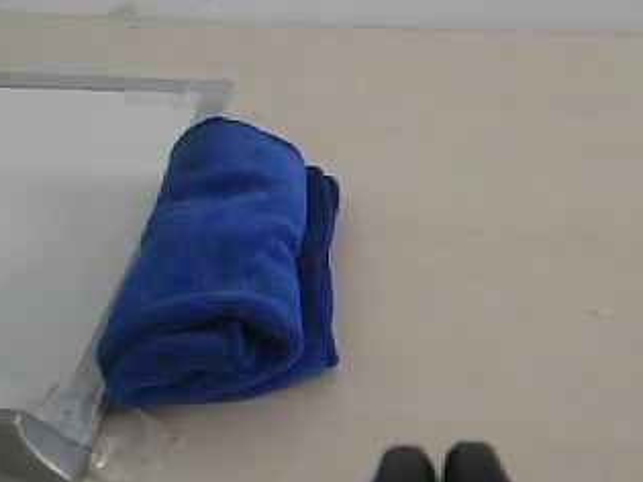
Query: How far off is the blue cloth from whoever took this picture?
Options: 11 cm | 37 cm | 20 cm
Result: 37 cm
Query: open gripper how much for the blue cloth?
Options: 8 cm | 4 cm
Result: 8 cm
